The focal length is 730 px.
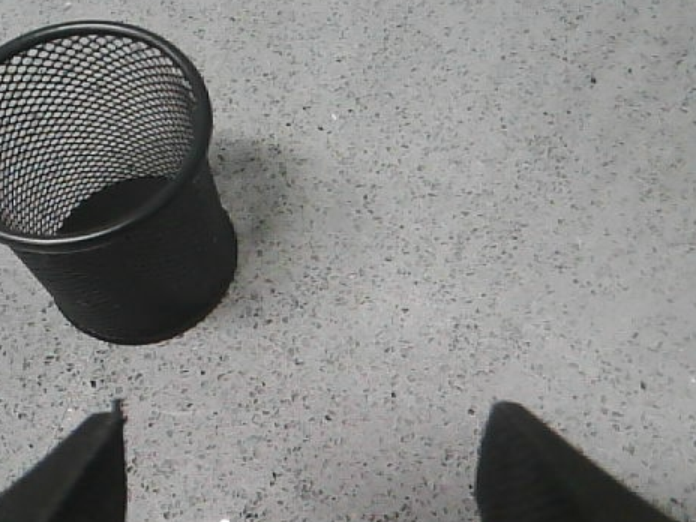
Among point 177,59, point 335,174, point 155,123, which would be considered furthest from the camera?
point 335,174

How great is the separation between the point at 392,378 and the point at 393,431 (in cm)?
2.1

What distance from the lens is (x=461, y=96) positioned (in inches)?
14.09

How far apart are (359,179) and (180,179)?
0.418 feet

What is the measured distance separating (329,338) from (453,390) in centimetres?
5.4

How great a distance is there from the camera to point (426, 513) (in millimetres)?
272

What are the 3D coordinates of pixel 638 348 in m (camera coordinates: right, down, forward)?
(0.115, 0.035, 0.300)

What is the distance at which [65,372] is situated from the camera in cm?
29.7

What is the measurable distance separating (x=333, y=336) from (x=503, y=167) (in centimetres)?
11.2

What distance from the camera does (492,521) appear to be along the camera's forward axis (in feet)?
0.360

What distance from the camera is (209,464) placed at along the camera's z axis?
280mm

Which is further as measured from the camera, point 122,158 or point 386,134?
point 386,134

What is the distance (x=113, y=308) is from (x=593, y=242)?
20.1 centimetres

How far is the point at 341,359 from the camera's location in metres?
0.299

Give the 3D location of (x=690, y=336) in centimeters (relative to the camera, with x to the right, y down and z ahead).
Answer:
(13.6, 3.0, 30.2)

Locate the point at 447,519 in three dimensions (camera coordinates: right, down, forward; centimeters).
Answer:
(3.6, 9.5, 27.2)

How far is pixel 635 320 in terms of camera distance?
306mm

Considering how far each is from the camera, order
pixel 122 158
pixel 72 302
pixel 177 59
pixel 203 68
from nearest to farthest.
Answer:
1. pixel 177 59
2. pixel 72 302
3. pixel 122 158
4. pixel 203 68

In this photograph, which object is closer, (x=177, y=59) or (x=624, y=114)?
(x=177, y=59)

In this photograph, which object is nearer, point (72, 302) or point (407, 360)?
point (72, 302)

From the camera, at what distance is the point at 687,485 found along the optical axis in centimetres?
27.7

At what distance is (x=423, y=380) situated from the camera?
0.968ft

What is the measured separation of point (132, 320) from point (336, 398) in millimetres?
86
